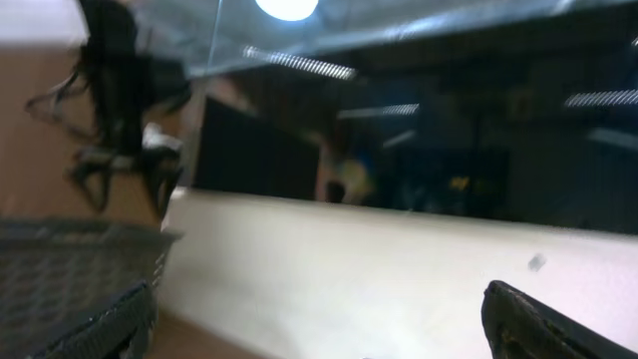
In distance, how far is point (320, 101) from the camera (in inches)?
59.02

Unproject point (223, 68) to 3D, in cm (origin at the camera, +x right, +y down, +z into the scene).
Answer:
(-51.8, -59.9, 174.8)

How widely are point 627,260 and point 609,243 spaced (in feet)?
0.101

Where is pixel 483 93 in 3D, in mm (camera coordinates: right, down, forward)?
(606, -317, 1200)

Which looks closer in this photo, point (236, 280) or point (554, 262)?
point (554, 262)

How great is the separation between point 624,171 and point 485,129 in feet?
1.317

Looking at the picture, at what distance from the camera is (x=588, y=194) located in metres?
0.979

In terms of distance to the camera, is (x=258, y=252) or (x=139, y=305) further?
(x=258, y=252)

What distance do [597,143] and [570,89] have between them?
197 mm

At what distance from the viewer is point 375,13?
58.11 inches

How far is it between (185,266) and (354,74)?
1.048 metres

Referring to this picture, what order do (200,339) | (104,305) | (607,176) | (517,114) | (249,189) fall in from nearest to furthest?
(104,305)
(200,339)
(607,176)
(517,114)
(249,189)

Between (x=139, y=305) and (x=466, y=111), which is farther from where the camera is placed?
(x=466, y=111)

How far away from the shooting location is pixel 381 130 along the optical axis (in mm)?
1347

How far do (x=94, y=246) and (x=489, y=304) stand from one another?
0.638m

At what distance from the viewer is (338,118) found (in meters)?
1.442

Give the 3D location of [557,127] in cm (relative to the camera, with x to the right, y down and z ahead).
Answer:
(78.4, -17.0, 106.7)

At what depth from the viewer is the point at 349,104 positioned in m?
1.436

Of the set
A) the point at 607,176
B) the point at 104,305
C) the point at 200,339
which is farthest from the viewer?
the point at 607,176

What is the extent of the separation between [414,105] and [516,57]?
38.3cm

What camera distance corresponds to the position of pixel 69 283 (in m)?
0.531

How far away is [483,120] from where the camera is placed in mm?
1180

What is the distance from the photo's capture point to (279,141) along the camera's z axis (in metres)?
1.490
